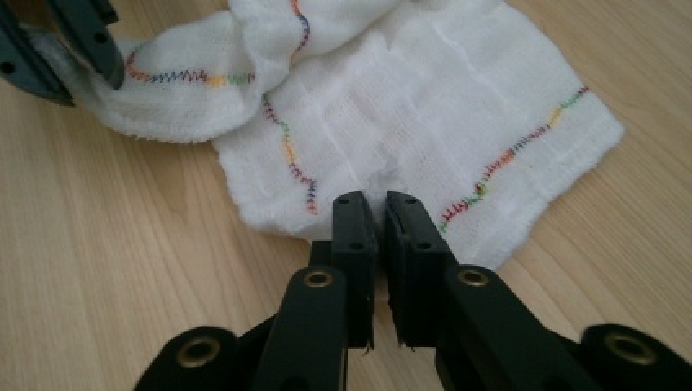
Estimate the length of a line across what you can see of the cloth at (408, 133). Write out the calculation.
True span ≈ 22.7 cm
Edge pixels: (136, 133), (621, 133)
Span in the image = 621 − 136 = 485 px
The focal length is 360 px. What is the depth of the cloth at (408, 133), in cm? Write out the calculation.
Distance = focal length × true span ÷ span in the image = 360 × 22.7 ÷ 485 = 16.8 cm
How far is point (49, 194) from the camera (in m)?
0.14
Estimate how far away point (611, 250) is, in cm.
15.3
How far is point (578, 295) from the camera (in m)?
0.14
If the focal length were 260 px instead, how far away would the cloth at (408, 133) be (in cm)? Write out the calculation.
Distance = focal length × true span ÷ span in the image = 260 × 22.7 ÷ 485 = 12.2 cm
